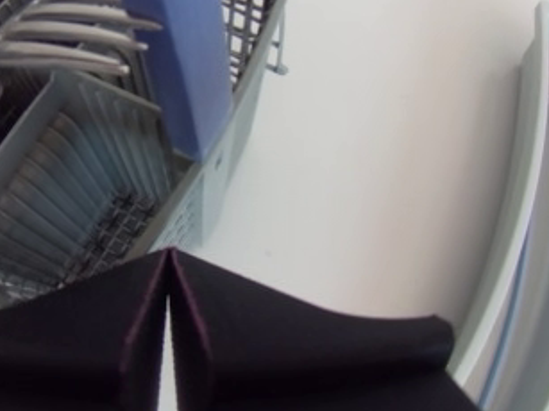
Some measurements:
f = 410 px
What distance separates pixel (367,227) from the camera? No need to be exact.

Roughly 238 mm.

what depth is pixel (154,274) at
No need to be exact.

Roughly 81 mm.

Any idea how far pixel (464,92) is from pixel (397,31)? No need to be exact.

Roughly 71 mm.

